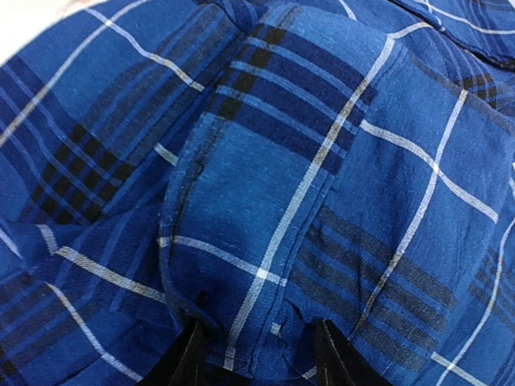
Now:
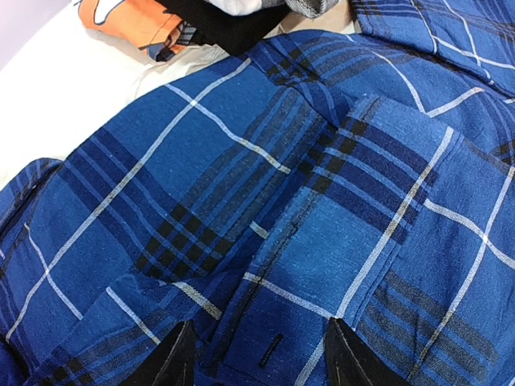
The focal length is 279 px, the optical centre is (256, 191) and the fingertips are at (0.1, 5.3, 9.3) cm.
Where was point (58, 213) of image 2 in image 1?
out of view
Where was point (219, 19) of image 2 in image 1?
out of view
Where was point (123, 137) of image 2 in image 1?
[34, 62]
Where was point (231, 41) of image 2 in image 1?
out of view
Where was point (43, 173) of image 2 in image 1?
out of view
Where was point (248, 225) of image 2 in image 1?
[153, 148]
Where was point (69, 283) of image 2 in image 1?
out of view
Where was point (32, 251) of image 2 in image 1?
out of view
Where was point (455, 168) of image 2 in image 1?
[397, 85]
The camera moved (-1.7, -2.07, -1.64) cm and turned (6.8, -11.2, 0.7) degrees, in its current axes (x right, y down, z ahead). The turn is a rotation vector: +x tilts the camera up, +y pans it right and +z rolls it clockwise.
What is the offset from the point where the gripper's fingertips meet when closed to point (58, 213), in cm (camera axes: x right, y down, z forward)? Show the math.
Match in image 1: out of view, so can't triangulate
Depth ≈ 12.8 cm
Right of the camera ≈ -11.1 cm
Down from the camera ≈ 1.2 cm
Offset = (right, down, depth) − fingertips = (-11.1, 1.2, 12.8) − (0.1, 5.3, 9.3) = (-11.2, -4.1, 3.5) cm
Between the fingers? no
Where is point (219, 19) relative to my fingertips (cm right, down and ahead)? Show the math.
Match in image 1: out of view, so can't triangulate
Depth ≈ 13.5 cm
Right of the camera ≈ -2.1 cm
Down from the camera ≈ -9.6 cm
Offset = (right, down, depth) − fingertips = (-2.1, -9.6, 13.5) − (0.1, 5.3, 9.3) = (-2.2, -14.9, 4.2) cm
Between the fingers? no
